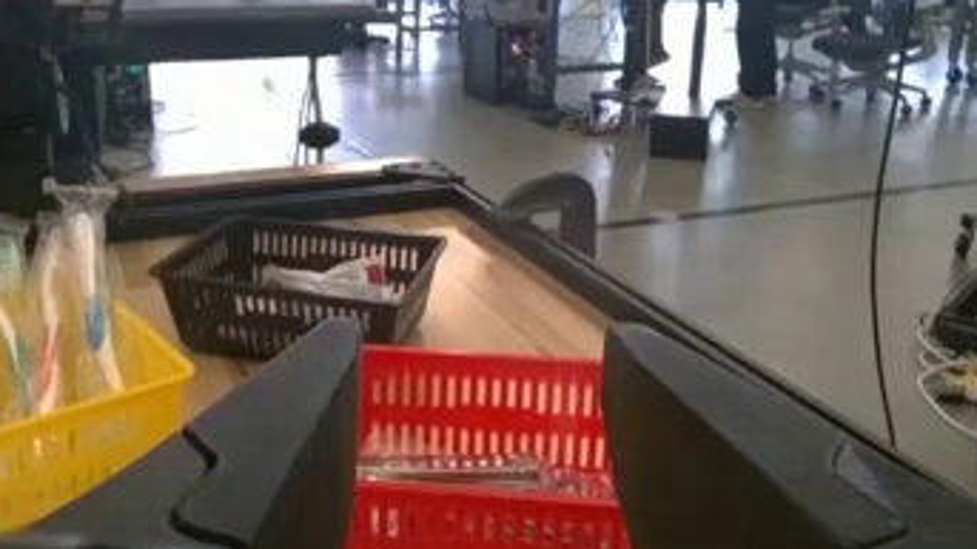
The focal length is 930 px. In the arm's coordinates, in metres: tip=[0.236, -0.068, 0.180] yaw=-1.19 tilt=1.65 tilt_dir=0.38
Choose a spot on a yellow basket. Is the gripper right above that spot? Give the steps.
Yellow basket: at (38, 433)
Spot straight below the gripper: below the image
Offset right in the image ~ -0.160 m
Offset up in the image ~ 0.235 m
Image right, in the arm's axes = (cos(yaw), sin(yaw)) = (cos(-1.19), sin(-1.19)) = (0.372, -0.928)
Image up, in the arm's axes = (-sin(yaw), cos(yaw)) = (0.928, 0.372)
Move = offset right * image right + offset up * image up = -0.160 * (0.372, -0.928) + 0.235 * (0.928, 0.372) = (0.159, 0.236) m
New position = tip + move = (0.236, -0.068) + (0.159, 0.236) = (0.395, 0.168) m
Length of the move = sqrt(0.159**2 + 0.236**2) = 0.285 m
Lined up (within 0.02 m)? 0.285 >= 0.02, so no
